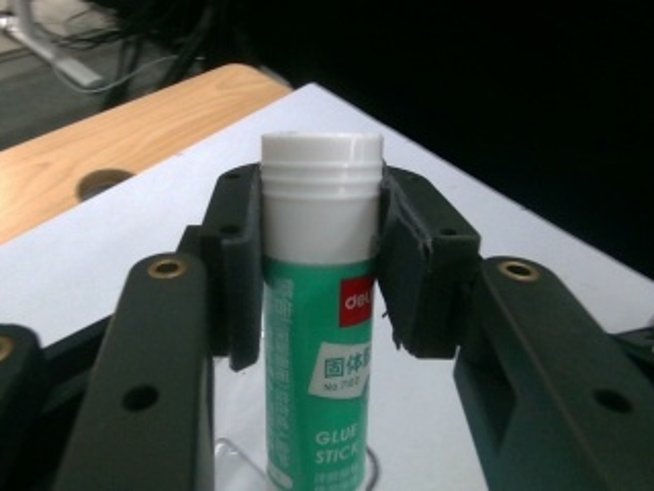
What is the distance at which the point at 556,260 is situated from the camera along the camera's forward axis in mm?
392

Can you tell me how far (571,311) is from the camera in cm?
7.1

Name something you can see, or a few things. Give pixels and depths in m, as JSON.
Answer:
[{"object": "upright green glue stick", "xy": [321, 338], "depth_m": 0.094}]

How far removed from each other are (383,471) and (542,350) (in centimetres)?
19.5

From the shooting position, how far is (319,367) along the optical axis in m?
0.10

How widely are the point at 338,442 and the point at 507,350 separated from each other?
0.160ft

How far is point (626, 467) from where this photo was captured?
0.05 meters

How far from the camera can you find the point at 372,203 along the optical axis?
0.10m

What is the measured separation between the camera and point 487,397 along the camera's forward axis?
7.6cm

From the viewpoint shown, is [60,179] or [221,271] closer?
[221,271]

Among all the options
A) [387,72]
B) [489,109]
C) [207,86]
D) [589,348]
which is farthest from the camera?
[387,72]

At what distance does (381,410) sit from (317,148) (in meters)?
0.20

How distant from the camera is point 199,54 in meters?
1.42

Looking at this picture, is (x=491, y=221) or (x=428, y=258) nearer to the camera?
(x=428, y=258)

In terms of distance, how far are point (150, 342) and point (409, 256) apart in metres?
0.05

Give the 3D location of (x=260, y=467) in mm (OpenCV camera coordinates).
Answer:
(-32, 107, 212)

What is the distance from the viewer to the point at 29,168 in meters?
0.31

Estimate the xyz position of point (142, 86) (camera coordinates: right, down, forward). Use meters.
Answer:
(-0.645, -0.553, 1.492)
